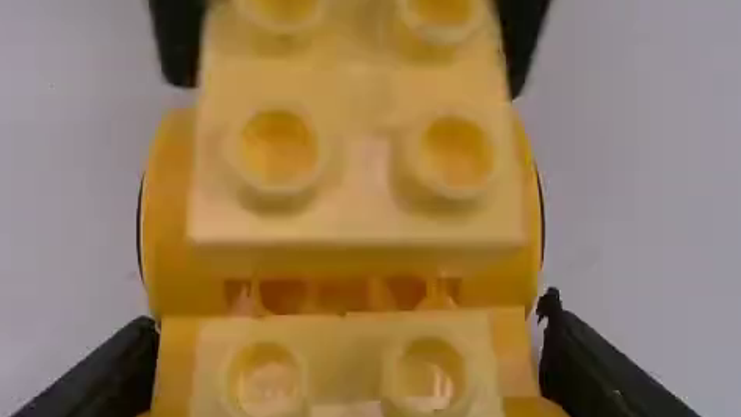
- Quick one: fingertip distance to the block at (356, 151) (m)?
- 0.047 m.
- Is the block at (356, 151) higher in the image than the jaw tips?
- Yes.
